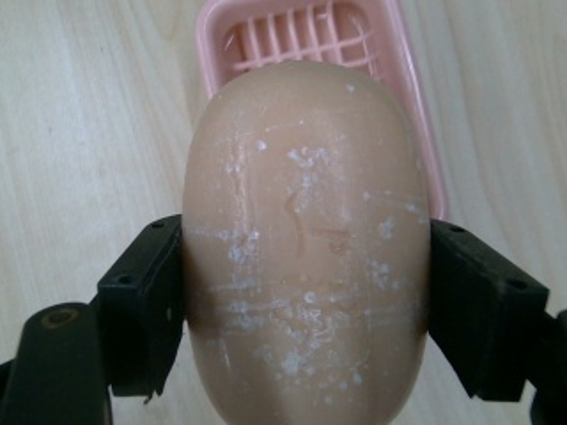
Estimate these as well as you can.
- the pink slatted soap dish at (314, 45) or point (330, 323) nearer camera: Point (330, 323).
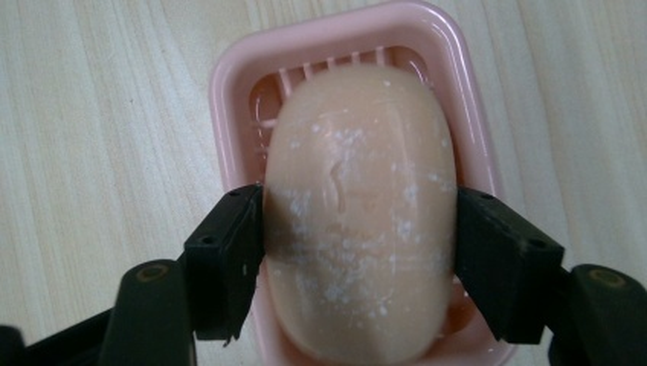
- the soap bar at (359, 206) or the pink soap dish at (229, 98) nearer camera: The soap bar.
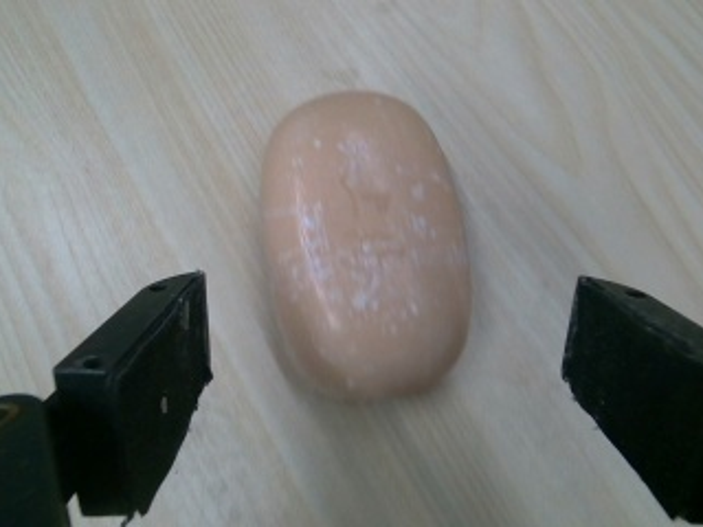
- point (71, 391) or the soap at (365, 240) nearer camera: Point (71, 391).
